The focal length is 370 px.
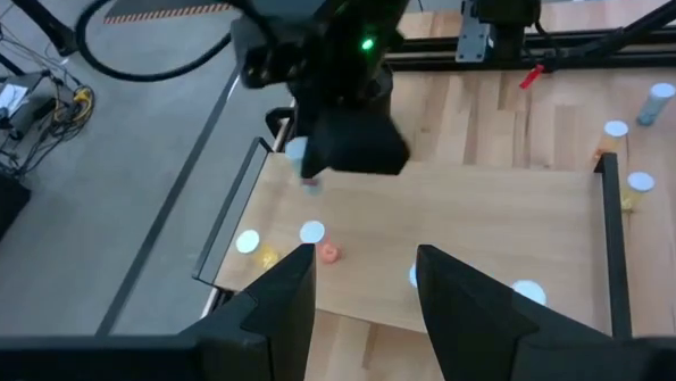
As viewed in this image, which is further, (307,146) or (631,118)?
(631,118)

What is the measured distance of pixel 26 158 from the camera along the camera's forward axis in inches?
97.86

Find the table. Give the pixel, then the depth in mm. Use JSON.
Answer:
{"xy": [365, 266], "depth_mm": 399}

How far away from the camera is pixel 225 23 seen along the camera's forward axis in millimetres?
2711

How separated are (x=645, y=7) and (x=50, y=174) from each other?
116.77 inches

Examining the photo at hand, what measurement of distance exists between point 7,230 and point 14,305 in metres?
0.577

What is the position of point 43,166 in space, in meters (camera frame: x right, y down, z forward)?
(-1.973, -0.160, 2.420)

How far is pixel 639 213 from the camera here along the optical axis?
19.22 inches

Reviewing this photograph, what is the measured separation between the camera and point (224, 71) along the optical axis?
2411mm

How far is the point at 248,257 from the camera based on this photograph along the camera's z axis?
444mm

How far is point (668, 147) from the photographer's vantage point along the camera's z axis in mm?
525

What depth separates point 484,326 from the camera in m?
0.067

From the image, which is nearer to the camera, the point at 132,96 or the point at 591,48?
the point at 591,48

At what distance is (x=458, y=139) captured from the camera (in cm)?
62.5

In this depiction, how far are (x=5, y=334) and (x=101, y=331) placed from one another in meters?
0.591

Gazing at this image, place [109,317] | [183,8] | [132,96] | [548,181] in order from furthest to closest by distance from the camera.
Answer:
[183,8]
[132,96]
[109,317]
[548,181]

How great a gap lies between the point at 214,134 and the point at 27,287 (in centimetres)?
126.5

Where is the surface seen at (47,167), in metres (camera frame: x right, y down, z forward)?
(-1.937, -0.151, 2.405)
